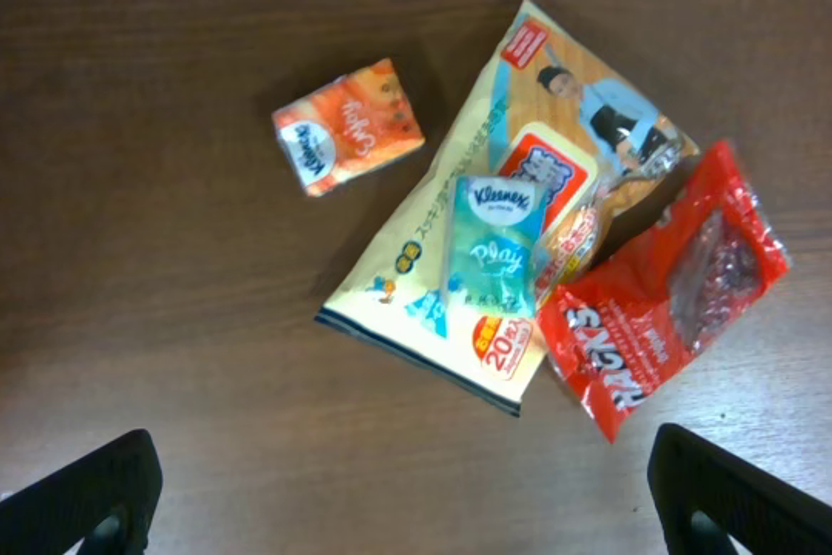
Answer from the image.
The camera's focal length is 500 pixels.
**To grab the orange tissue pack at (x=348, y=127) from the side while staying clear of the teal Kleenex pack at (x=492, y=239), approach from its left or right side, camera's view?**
left

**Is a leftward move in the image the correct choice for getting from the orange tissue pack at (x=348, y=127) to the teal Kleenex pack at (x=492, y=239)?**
no

